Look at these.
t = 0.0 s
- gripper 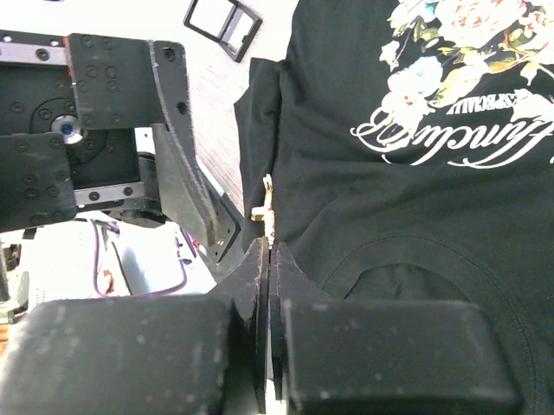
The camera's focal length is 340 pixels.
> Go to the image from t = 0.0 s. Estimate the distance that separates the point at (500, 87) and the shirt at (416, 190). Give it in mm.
94 millimeters
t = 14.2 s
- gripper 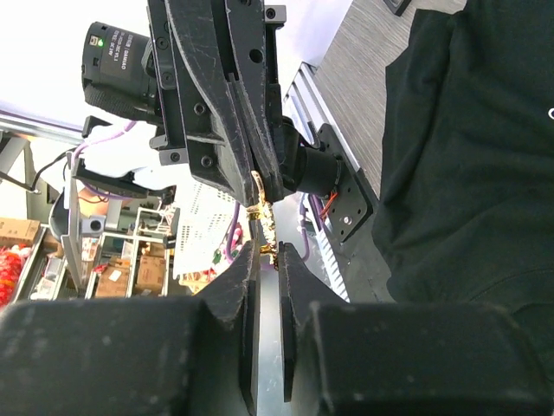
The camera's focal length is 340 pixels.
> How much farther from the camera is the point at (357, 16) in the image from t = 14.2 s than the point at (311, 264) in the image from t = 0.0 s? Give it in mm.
178 millimeters
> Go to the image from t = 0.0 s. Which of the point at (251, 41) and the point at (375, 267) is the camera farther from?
The point at (251, 41)
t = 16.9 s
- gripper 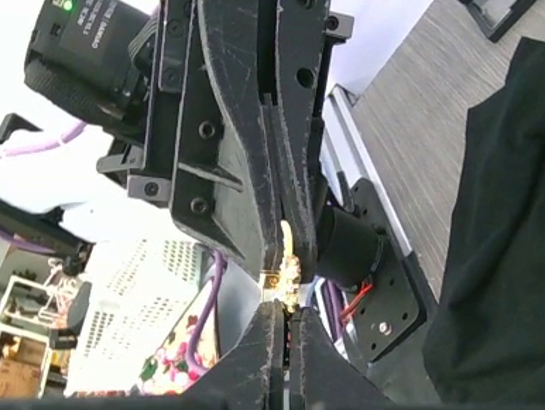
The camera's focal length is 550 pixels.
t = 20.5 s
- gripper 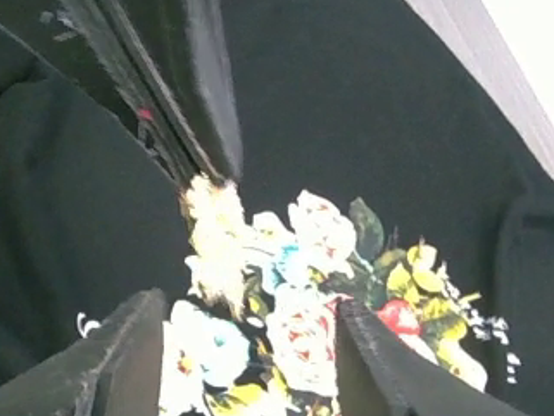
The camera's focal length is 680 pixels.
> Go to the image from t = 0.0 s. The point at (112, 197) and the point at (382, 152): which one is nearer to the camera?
The point at (112, 197)
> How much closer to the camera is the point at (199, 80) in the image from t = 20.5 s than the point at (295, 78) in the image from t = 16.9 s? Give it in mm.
59 millimeters
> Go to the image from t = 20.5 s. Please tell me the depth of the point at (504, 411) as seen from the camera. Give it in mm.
85 millimeters
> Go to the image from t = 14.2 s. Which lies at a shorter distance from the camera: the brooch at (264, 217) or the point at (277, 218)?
The brooch at (264, 217)
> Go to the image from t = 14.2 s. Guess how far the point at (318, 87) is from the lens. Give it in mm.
603 millimeters
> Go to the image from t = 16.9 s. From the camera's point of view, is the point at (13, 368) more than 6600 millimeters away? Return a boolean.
False
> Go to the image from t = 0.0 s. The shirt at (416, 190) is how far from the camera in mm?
280 millimeters
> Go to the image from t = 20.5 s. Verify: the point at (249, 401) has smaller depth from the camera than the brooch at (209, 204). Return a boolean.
False
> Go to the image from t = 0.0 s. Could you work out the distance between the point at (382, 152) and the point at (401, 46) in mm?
102 millimeters
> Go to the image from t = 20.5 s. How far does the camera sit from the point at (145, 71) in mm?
140 millimeters
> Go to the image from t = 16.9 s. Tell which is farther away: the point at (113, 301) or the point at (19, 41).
The point at (113, 301)
